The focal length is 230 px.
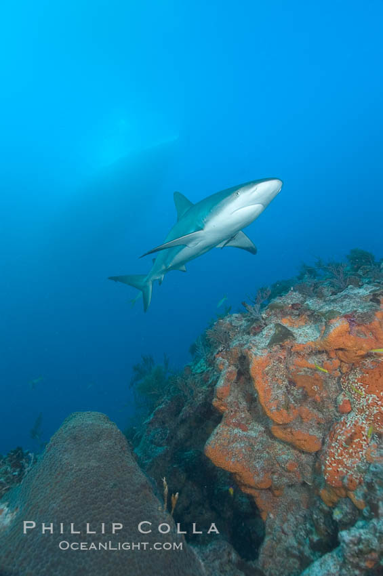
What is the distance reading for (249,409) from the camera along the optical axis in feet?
12.1

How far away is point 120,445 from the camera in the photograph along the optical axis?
130 inches

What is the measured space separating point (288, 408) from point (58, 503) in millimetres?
2963

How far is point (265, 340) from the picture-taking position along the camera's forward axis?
3.56m

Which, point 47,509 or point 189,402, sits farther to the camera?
point 189,402

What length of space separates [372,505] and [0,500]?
4.79m

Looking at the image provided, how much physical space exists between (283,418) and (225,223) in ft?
12.2

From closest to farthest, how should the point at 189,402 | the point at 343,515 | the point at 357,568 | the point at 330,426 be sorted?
the point at 357,568
the point at 343,515
the point at 330,426
the point at 189,402

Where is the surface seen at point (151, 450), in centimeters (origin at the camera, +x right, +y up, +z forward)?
(-84, -342, 489)

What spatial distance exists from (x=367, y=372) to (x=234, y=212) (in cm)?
341

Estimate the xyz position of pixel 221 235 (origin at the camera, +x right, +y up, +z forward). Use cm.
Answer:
(71, 126, 557)

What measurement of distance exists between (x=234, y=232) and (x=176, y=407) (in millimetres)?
4260

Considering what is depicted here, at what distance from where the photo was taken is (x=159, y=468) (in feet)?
14.6

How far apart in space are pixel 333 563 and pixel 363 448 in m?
1.10

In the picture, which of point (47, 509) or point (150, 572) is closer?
point (150, 572)

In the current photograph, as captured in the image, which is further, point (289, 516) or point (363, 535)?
point (289, 516)

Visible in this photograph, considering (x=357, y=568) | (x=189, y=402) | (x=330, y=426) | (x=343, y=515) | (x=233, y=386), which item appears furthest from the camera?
(x=189, y=402)

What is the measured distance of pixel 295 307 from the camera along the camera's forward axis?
3.94 metres

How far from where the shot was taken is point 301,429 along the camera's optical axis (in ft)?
10.2

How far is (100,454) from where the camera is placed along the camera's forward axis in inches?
122

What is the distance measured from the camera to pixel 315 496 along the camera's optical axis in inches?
121

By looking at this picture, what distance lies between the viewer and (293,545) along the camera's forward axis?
301 centimetres

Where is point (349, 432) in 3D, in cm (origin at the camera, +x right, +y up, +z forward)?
(191, -175, 281)
